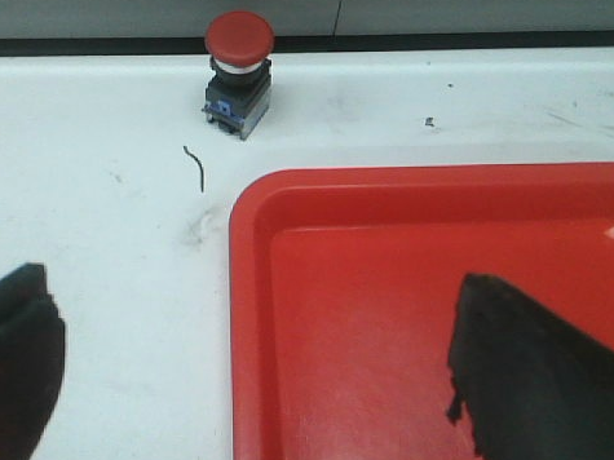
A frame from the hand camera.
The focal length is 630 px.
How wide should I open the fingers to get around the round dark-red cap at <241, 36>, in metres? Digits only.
0.037

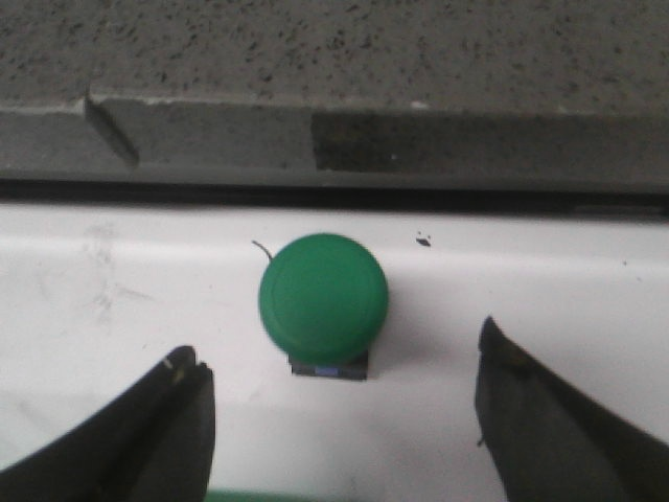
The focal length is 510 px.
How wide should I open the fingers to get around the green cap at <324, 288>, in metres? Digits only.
0.037

